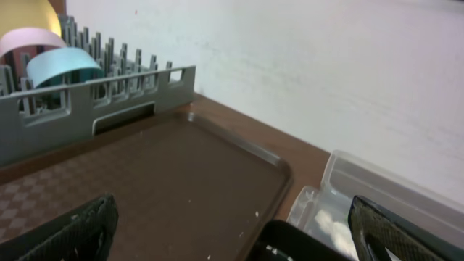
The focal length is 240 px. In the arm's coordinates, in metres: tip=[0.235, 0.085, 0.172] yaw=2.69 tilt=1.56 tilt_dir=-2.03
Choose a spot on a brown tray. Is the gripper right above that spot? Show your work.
Brown tray: pixel (197, 184)
Going straight down, the gripper lands: below the picture
Offset right in the picture ≈ -0.015 m
Offset up in the picture ≈ 0.224 m
Picture right, in the arm's axes = (cos(yaw), sin(yaw)) = (cos(2.69), sin(2.69)) = (-0.900, 0.436)
Picture up, in the arm's axes = (-sin(yaw), cos(yaw)) = (-0.436, -0.900)
Move = offset right × picture right + offset up × picture up = -0.015 × (-0.900, 0.436) + 0.224 × (-0.436, -0.900) = (-0.084, -0.208) m
New position = tip + move = (0.235, 0.085) + (-0.084, -0.208) = (0.151, -0.123) m
Length of the move = √((-0.084)² + (-0.208)²) = 0.224 m
Lined up (within 0.02 m)? 0.224 ≥ 0.02, so no
